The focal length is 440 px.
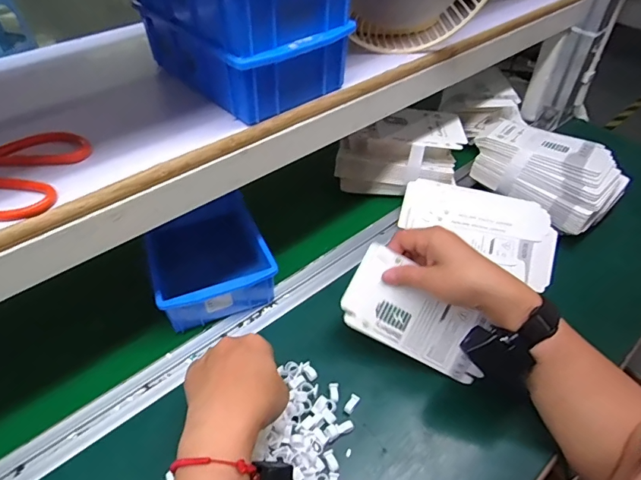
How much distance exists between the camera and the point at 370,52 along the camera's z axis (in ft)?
1.682

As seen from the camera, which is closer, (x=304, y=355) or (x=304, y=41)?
(x=304, y=41)

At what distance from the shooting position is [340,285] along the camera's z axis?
0.576 meters

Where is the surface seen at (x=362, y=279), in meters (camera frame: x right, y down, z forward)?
(0.044, 0.042, 0.463)

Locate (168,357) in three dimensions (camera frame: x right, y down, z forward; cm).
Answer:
(-16.7, 13.0, 49.0)

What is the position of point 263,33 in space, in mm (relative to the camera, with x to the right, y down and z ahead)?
(-45, -163, 350)

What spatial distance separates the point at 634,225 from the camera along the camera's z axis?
685 millimetres

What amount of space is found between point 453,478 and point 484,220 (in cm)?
32.1

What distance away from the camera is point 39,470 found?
1.315ft

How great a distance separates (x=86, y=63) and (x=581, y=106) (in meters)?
0.828

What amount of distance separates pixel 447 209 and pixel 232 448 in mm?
424

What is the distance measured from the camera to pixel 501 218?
23.16 inches

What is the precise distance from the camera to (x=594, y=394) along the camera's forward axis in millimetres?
388

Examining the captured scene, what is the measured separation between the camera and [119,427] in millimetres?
431

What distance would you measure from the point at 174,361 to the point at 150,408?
5.6cm

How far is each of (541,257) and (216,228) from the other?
0.432m

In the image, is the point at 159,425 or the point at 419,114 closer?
the point at 159,425

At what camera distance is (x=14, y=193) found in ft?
1.054

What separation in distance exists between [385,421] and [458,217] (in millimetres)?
289

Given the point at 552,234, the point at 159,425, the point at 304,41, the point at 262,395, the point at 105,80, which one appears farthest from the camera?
the point at 552,234

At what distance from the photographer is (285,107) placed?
41.4cm

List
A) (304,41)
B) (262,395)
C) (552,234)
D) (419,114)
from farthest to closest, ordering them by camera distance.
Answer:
(419,114) > (552,234) > (304,41) > (262,395)

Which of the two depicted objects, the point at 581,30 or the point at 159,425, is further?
the point at 581,30
